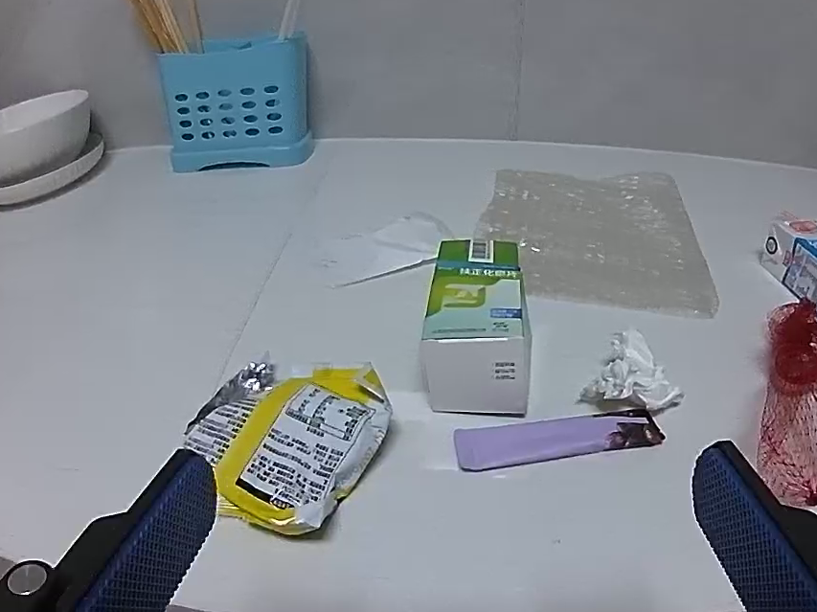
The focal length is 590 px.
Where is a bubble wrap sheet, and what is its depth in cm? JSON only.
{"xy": [603, 242], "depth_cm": 43.8}
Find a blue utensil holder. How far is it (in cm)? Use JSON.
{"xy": [237, 100], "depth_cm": 54.7}
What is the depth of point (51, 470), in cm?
24.5
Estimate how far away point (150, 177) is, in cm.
57.6
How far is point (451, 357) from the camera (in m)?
0.278
